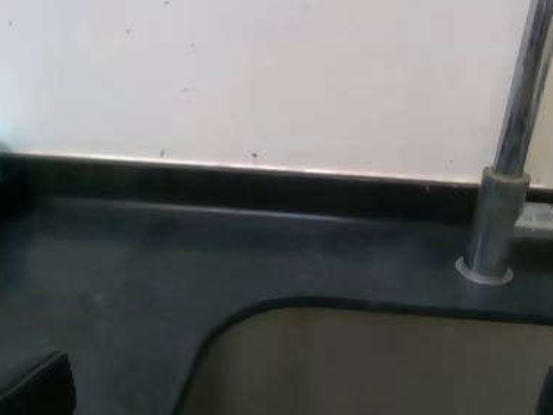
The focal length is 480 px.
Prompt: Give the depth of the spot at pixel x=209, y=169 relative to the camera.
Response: The photo places the spot at pixel x=209, y=169 at a depth of 20.2 inches.

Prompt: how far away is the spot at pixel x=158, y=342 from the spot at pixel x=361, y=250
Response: The spot at pixel x=158, y=342 lies at a distance from the spot at pixel x=361, y=250 of about 8.0 inches.

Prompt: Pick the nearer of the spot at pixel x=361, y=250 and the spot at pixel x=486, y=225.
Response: Of the spot at pixel x=361, y=250 and the spot at pixel x=486, y=225, the lower depth value goes to the spot at pixel x=486, y=225.

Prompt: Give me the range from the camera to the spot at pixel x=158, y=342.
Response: The spot at pixel x=158, y=342 lies at roughly 13.2 inches from the camera.

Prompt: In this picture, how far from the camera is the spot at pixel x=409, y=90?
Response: The spot at pixel x=409, y=90 has a depth from the camera of 18.3 inches.

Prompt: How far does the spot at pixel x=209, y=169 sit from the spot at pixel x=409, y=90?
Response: The spot at pixel x=209, y=169 lies at a distance from the spot at pixel x=409, y=90 of about 8.6 inches.

